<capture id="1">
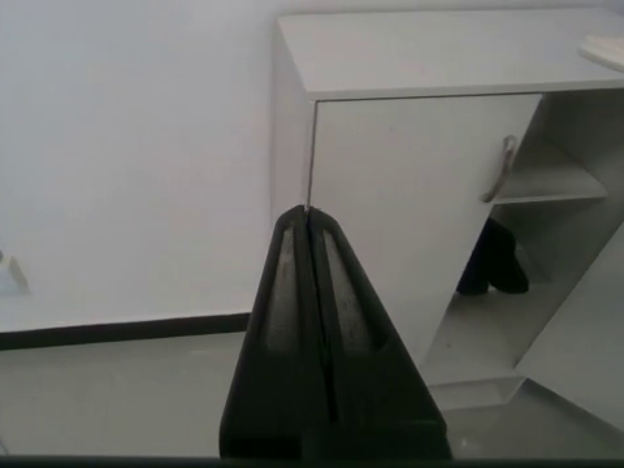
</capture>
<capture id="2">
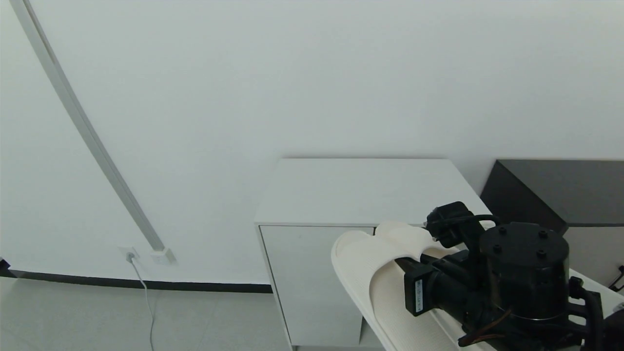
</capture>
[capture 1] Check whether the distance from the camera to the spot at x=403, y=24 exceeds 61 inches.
no
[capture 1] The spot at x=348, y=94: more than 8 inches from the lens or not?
yes
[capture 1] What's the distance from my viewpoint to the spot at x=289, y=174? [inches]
24.9
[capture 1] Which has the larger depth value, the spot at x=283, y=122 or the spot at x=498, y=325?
spot at x=498, y=325
